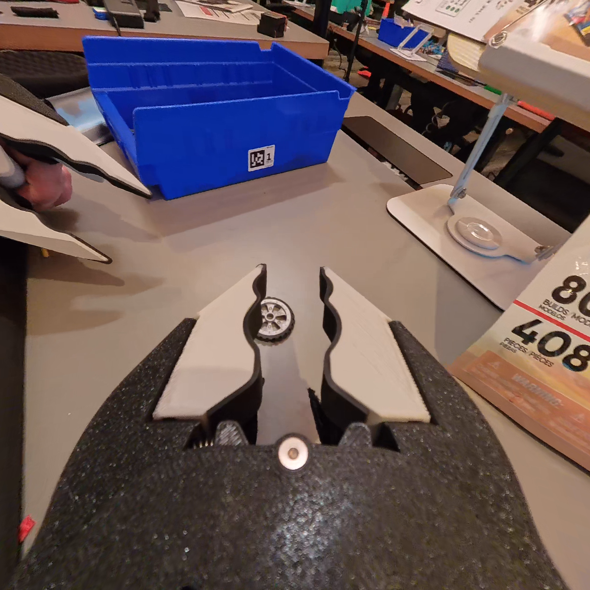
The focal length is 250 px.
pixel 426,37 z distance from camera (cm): 153
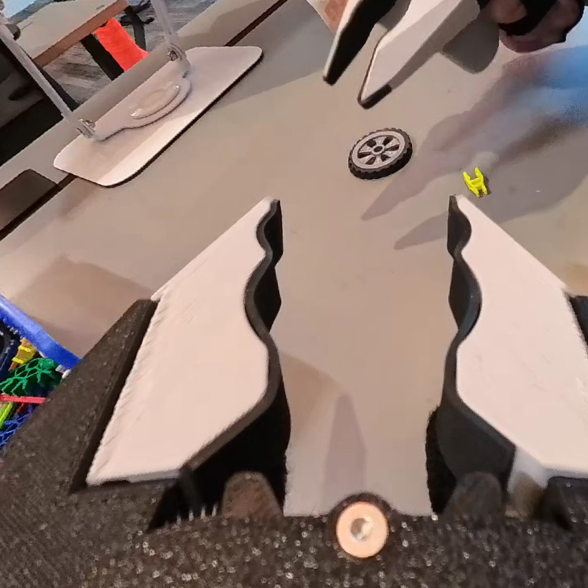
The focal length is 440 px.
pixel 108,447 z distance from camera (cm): 7
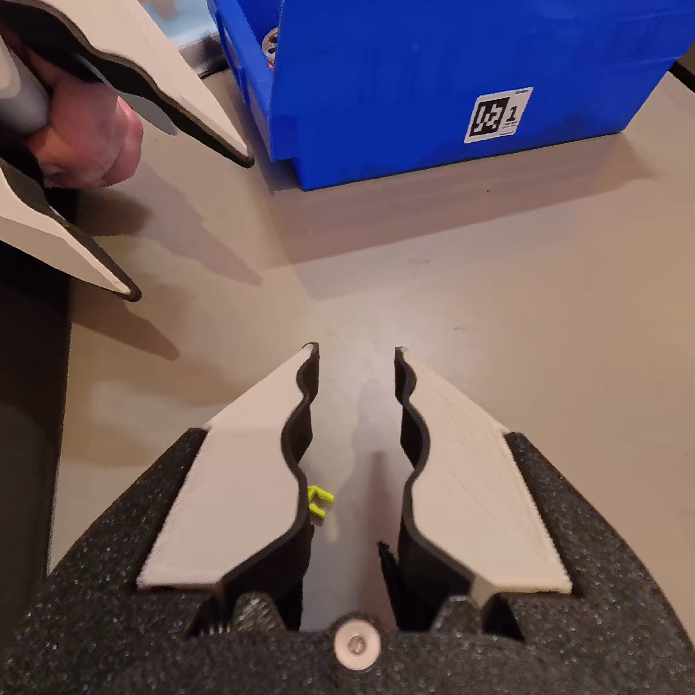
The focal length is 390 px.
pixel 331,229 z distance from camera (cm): 26
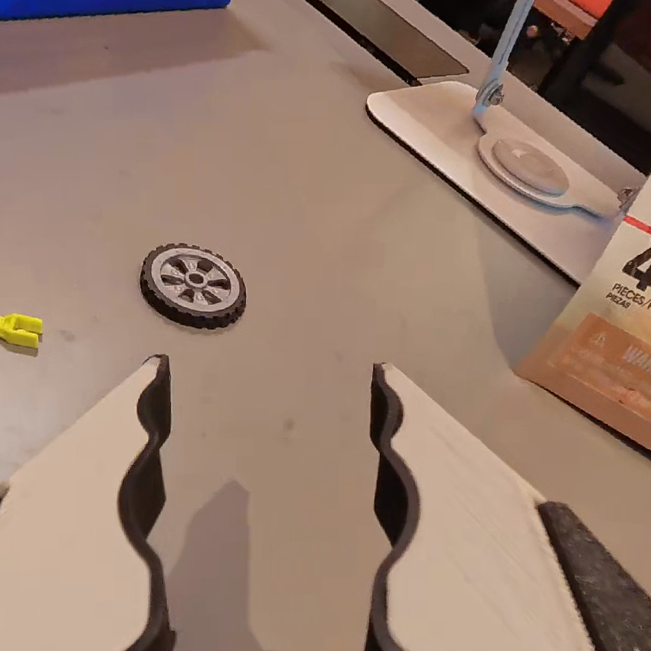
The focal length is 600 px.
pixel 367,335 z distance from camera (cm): 29
